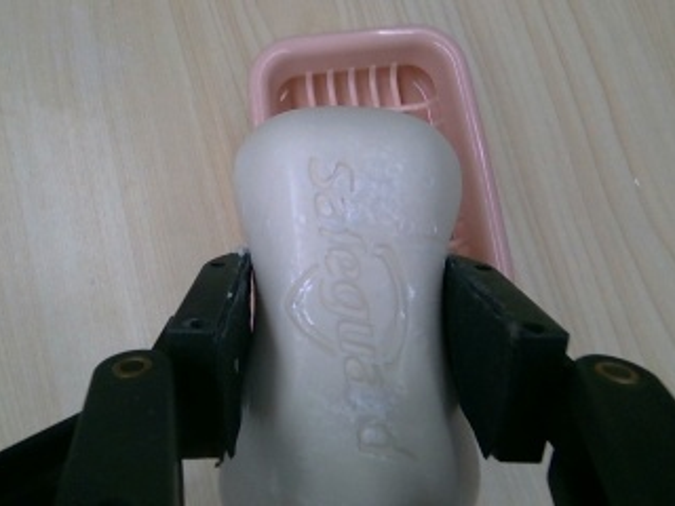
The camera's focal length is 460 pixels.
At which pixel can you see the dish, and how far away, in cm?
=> [475, 127], 17.6 centimeters
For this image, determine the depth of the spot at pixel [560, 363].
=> 6.9 centimeters
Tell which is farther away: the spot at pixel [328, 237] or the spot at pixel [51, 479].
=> The spot at pixel [328, 237]
